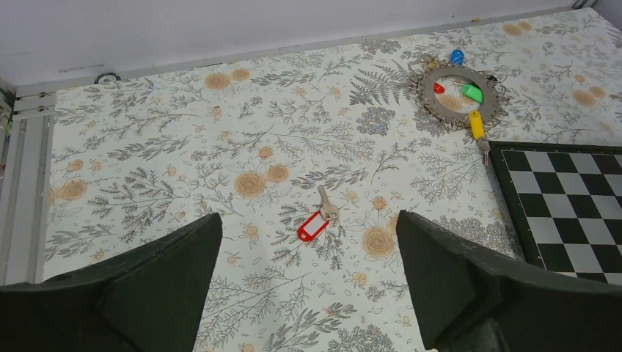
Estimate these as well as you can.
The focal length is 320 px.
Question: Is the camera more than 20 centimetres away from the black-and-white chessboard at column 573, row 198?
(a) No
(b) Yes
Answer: (b)

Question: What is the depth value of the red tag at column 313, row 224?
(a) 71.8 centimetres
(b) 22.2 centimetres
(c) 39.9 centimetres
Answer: (c)

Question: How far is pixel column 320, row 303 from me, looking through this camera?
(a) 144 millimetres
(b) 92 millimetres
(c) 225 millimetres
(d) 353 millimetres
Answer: (d)

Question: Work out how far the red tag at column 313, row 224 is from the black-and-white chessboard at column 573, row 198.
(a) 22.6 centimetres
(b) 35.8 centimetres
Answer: (b)

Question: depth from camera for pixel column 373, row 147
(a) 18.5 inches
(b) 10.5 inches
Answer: (a)

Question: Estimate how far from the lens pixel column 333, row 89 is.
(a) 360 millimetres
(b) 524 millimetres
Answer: (b)

